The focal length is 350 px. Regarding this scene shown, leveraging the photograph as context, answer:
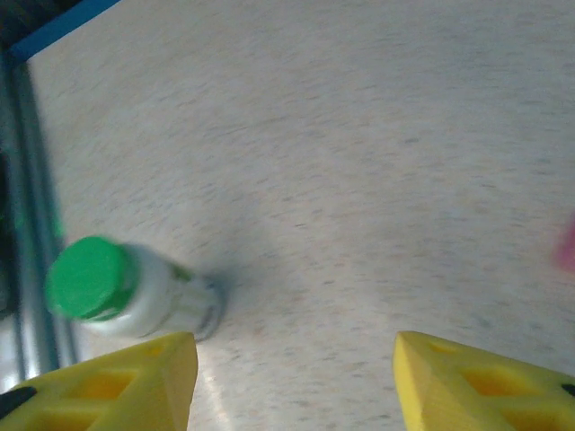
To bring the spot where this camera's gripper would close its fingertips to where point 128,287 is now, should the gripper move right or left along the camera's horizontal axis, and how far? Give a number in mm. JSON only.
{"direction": "left", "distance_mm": 77}

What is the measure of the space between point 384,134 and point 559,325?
0.167m

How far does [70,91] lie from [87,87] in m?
0.024

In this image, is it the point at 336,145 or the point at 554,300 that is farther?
the point at 336,145

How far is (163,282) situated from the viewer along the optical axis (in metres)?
0.183

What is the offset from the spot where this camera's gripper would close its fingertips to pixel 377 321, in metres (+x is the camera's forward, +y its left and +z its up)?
(0.130, -0.055, -0.031)

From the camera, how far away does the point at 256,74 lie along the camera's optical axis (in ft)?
1.095

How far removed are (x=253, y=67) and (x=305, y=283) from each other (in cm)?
21.7

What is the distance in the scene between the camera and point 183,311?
205 millimetres

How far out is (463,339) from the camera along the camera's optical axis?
207 mm

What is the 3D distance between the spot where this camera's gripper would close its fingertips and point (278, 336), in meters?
0.149

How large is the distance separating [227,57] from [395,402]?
1.092ft

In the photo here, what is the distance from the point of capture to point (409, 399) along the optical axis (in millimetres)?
83

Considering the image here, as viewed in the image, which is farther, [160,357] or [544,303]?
[544,303]

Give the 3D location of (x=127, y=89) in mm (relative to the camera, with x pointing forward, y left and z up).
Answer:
(376, 174, 140)

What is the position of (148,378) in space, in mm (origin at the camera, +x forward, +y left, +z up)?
(66, 27, -30)

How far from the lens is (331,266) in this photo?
244 millimetres

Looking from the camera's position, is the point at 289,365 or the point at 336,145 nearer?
the point at 289,365

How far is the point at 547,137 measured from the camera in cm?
23.9

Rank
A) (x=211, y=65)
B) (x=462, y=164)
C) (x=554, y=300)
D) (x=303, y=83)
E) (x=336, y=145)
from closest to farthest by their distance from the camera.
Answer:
(x=554, y=300) → (x=462, y=164) → (x=336, y=145) → (x=303, y=83) → (x=211, y=65)

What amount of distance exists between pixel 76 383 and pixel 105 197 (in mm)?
291

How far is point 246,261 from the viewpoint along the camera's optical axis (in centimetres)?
26.2

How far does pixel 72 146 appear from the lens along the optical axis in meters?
0.363

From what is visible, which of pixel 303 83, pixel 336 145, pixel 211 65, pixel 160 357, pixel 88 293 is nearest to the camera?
pixel 160 357

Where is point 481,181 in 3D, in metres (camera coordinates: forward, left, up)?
(0.240, -0.132, 0.026)

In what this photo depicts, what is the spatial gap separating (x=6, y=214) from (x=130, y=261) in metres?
0.274

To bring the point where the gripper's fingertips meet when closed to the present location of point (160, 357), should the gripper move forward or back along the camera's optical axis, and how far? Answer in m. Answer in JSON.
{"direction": "back", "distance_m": 0.018}
